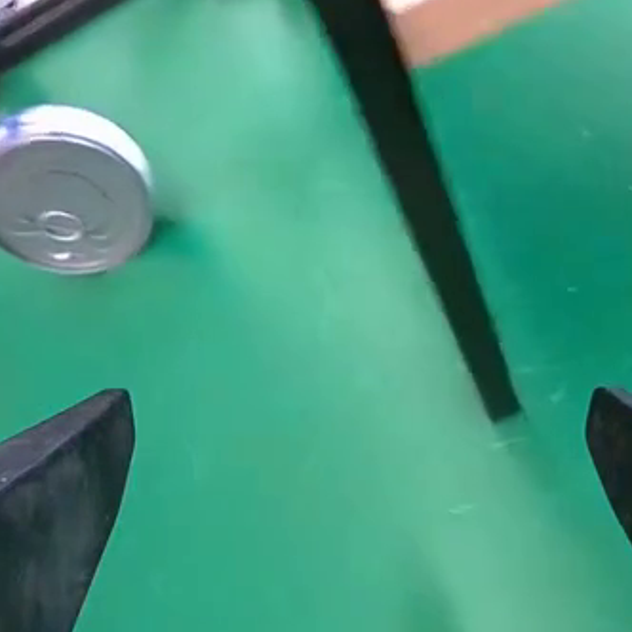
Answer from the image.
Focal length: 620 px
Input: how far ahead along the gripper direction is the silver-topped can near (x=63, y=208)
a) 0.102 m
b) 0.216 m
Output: b
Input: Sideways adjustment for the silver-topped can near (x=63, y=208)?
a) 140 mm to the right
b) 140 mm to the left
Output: b
